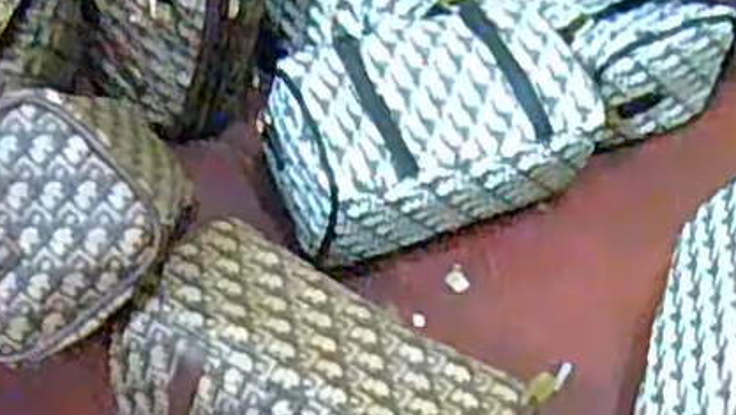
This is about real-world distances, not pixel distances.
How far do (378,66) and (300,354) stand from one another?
285 millimetres

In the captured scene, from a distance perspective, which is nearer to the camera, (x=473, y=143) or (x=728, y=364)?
(x=728, y=364)

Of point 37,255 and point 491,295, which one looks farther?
point 491,295

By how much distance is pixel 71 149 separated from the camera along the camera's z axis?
23.02 inches

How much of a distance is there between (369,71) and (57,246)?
0.31 meters

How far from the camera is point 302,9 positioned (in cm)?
90.4

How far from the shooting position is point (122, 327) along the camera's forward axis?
0.64 m

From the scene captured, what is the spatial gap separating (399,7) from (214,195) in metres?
0.21

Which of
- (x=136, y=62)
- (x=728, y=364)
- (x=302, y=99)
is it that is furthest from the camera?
(x=136, y=62)

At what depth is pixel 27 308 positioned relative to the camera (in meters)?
0.60

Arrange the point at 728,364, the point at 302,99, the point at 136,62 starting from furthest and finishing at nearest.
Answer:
the point at 136,62 → the point at 302,99 → the point at 728,364

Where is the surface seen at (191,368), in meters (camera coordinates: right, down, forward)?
(-0.100, 0.091, 0.625)

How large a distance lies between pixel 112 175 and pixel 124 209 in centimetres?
1.9

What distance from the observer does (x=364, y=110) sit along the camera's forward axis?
0.80m

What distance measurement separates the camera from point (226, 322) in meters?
0.63

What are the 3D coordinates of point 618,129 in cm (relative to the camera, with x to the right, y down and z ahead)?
(20.3, -6.3, 94.8)

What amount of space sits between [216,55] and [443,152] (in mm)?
194

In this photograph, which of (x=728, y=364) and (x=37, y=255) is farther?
(x=728, y=364)

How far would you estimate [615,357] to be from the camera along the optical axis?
847mm

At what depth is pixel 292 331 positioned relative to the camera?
627mm

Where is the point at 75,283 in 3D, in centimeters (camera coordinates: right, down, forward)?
(-15.7, 4.1, 59.0)

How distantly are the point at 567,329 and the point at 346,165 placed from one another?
224 mm

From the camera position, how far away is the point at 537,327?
2.809 ft
